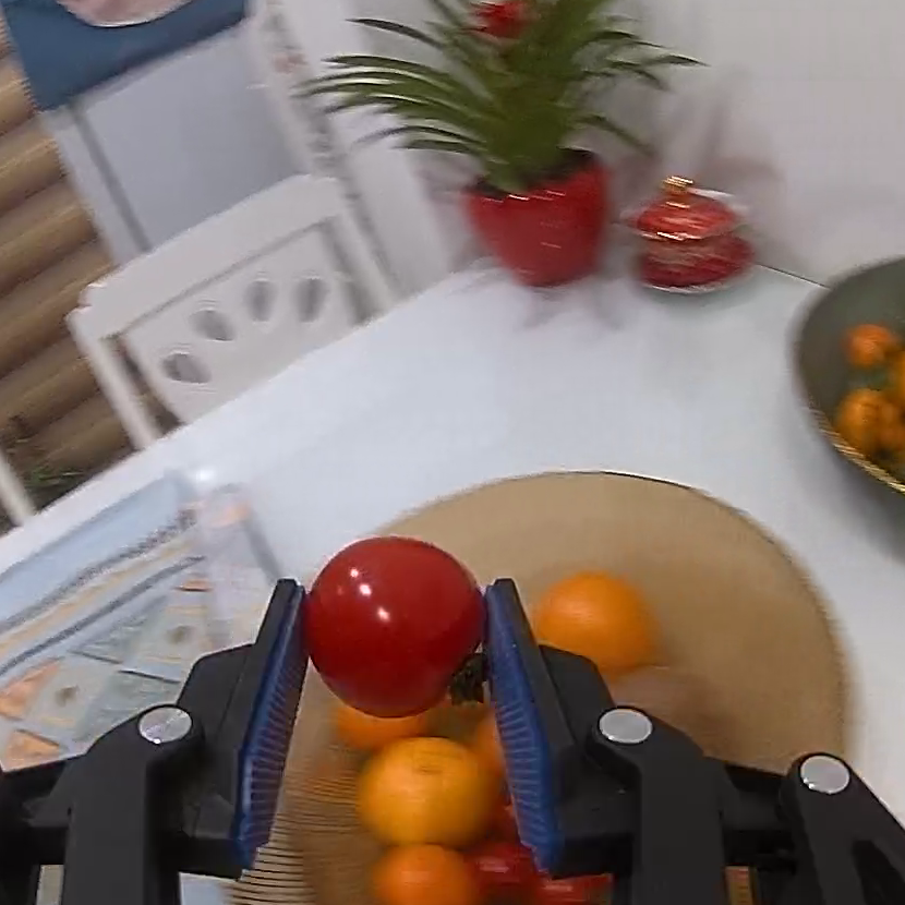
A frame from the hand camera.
true width of the glossy red tomato: 3 centimetres.
